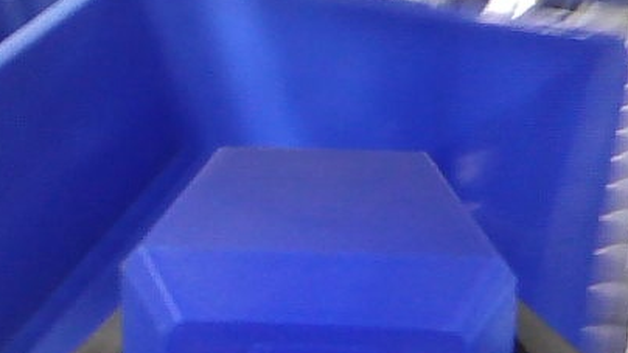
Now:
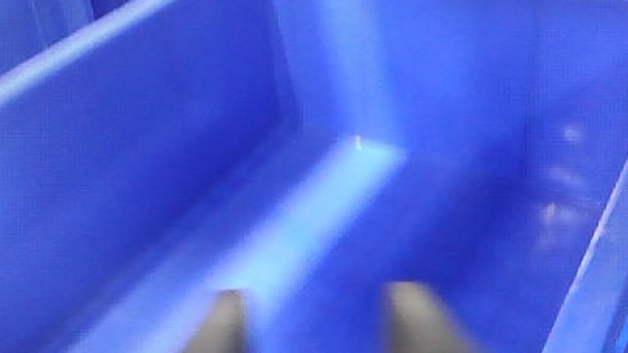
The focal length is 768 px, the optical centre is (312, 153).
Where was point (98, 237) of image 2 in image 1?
out of view
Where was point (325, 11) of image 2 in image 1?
[218, 37]
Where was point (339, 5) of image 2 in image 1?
[233, 31]
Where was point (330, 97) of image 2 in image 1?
[229, 124]
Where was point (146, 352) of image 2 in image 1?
out of view
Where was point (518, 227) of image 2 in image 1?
hidden
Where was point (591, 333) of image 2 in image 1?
out of view
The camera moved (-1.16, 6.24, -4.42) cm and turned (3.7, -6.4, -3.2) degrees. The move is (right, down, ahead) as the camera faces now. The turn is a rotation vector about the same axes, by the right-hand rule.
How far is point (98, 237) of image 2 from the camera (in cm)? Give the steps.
Match in image 1: out of view, so can't triangulate
Depth by eye ≈ 52.4 cm
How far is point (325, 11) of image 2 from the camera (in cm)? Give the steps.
Match in image 1: (218, 37)
Lens distortion: small
Without the rotation = (218, 37) rotated by (-3.7, 6.4, 3.2) degrees = (310, 85)
Disparity in y = 85 − 11 = 74 px
Pixels from centre = 85 − 153 = -68 px
Depth = (focal length × move down − pixels from centre × move ahead) ÷ disparity = (768 × 6.24 − (-68) × (-4.42)) ÷ 74 = (4792.32 − 300.56) ÷ 74 = 4491.76 ÷ 74 = 60.7 cm
